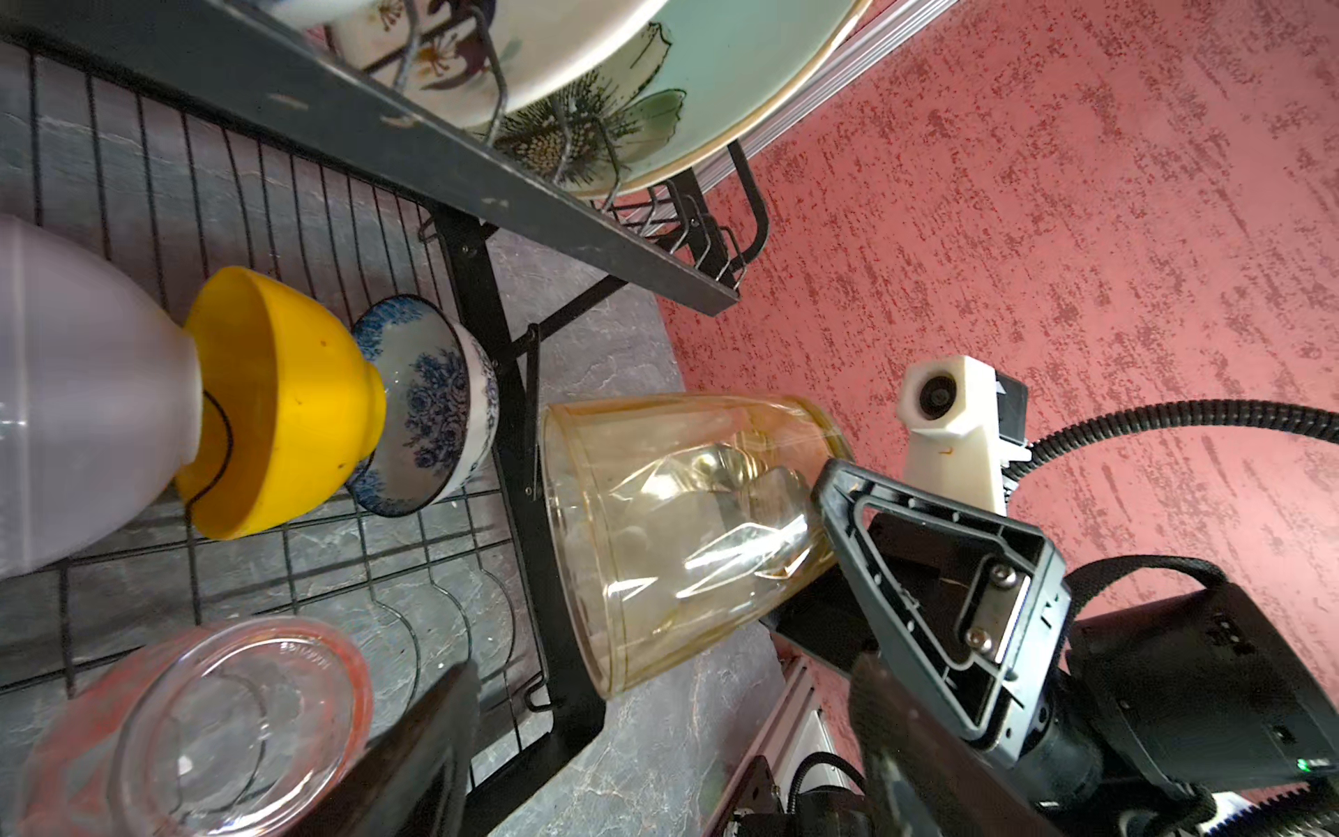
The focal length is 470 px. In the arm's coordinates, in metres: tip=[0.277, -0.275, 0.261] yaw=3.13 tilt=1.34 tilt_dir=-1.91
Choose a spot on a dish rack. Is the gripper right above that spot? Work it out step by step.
Dish rack: pixel (169, 187)
Spot straight below the gripper: (331, 756)
Error right in the picture ≈ -0.151 m
Error up in the picture ≈ 0.249 m
Picture right, in the arm's axes = (cos(yaw), sin(yaw)) = (cos(3.13), sin(3.13)) = (-1.000, 0.012)
Picture up, in the arm's axes = (-sin(yaw), cos(yaw)) = (-0.012, -1.000)
Move = error right × picture right + error up × picture up = -0.151 × (-1.000, 0.012) + 0.249 × (-0.012, -1.000) = (0.148, -0.251) m
Goal = tip + move = (0.277, -0.275) + (0.148, -0.251) = (0.425, -0.526) m
Length of the move = √(0.148² + (-0.251)²) = 0.291 m
Lined up (within 0.02 m)? 0.291 ≥ 0.02, so no
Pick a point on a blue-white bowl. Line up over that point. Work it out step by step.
Blue-white bowl: pixel (429, 358)
Spot straight below the gripper: (331, 756)
Error right in the picture ≈ -0.005 m (measured parallel to the ground, though from here the point appears right of the landing spot)
Error up in the picture ≈ 0.203 m
Picture right, in the arm's axes = (cos(yaw), sin(yaw)) = (cos(3.13), sin(3.13)) = (-1.000, 0.012)
Picture up, in the arm's axes = (-sin(yaw), cos(yaw)) = (-0.012, -1.000)
Move = error right × picture right + error up × picture up = -0.005 × (-1.000, 0.012) + 0.203 × (-0.012, -1.000) = (0.003, -0.203) m
Goal = tip + move = (0.277, -0.275) + (0.003, -0.203) = (0.280, -0.478) m
Length of the move = √(0.003² + (-0.203)²) = 0.203 m
Already lined up (within 0.02 m)? 0.203 ≥ 0.02, so no
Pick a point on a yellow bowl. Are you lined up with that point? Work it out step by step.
Yellow bowl: pixel (290, 379)
Spot straight below the gripper: (331, 756)
Error right in the picture ≈ -0.065 m
Error up in the picture ≈ 0.107 m
Picture right, in the arm's axes = (cos(yaw), sin(yaw)) = (cos(3.13), sin(3.13)) = (-1.000, 0.012)
Picture up, in the arm's axes = (-sin(yaw), cos(yaw)) = (-0.012, -1.000)
Move = error right × picture right + error up × picture up = -0.065 × (-1.000, 0.012) + 0.107 × (-0.012, -1.000) = (0.064, -0.108) m
Goal = tip + move = (0.277, -0.275) + (0.064, -0.108) = (0.341, -0.383) m
Length of the move = √(0.064² + (-0.108)²) = 0.126 m
Lined up (within 0.02 m)? 0.126 ≥ 0.02, so no
